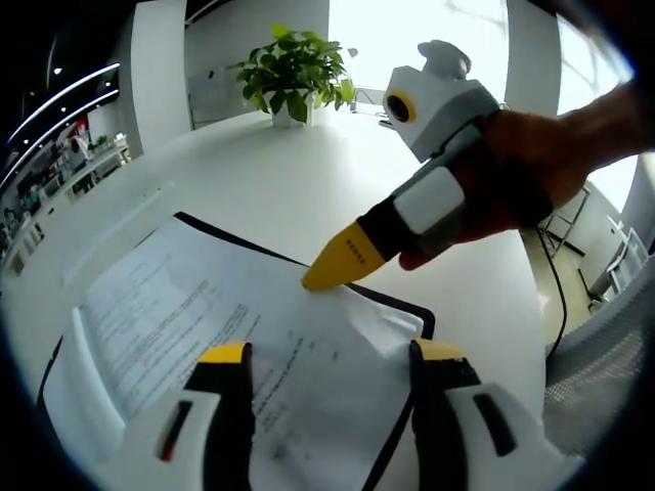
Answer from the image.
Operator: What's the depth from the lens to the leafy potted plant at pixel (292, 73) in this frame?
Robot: I'd say 0.440 m.
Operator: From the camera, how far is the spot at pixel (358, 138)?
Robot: About 0.497 m.
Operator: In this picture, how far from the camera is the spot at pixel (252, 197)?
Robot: Estimated at 0.264 m.
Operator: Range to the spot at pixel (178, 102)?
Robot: Roughly 1.679 m from the viewpoint.
